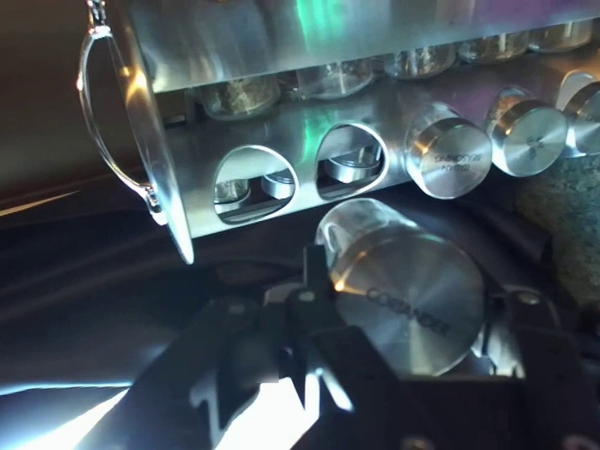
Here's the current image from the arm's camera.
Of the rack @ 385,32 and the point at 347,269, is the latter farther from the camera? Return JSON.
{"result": false}

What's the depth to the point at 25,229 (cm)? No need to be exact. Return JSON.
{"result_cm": 47}

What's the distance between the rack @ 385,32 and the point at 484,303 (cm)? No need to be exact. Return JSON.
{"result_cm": 16}

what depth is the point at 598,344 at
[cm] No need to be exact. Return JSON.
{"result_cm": 11}

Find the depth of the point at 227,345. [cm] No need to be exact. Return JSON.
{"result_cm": 11}

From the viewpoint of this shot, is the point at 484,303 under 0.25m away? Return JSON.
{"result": true}

